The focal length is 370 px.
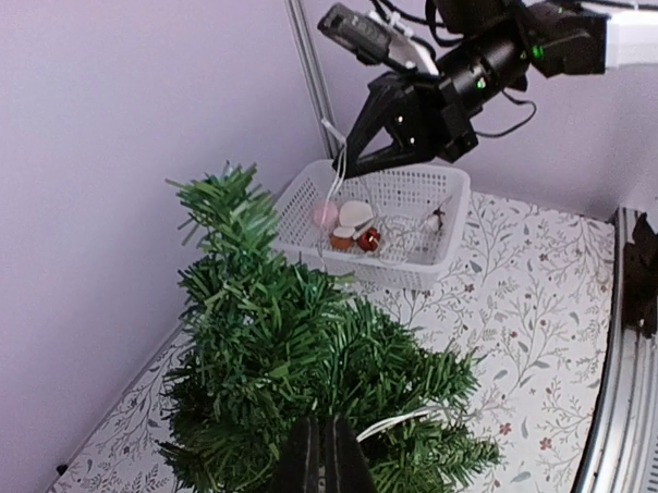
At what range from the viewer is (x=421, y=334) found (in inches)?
22.28

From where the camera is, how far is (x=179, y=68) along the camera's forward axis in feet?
1.831

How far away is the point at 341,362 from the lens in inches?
9.62

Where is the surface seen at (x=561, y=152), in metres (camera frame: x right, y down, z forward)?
(0.483, -0.193, 0.652)

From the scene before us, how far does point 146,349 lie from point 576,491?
75.1cm

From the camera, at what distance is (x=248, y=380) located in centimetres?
14.0

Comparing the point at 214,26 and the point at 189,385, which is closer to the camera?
the point at 189,385

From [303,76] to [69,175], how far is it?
58.7 cm

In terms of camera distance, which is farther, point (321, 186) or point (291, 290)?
point (321, 186)

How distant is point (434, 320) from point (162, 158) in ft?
1.743

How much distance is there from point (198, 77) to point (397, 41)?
481 mm

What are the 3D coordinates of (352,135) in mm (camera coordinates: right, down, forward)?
(19, -89, 290)

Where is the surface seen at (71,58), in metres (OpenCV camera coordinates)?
(-0.370, -0.272, 0.398)

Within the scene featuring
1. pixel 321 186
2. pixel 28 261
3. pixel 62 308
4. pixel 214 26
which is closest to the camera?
pixel 28 261

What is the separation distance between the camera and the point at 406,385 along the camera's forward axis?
0.728ft

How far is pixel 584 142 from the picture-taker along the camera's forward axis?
607 mm

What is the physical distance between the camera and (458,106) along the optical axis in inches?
9.82

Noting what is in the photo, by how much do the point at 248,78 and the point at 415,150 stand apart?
1.769 ft

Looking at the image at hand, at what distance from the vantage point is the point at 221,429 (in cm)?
14.1

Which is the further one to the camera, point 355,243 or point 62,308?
point 355,243

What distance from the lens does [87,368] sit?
0.536 meters

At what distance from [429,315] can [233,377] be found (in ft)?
1.621

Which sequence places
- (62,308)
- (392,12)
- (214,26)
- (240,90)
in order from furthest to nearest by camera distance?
(240,90)
(214,26)
(62,308)
(392,12)
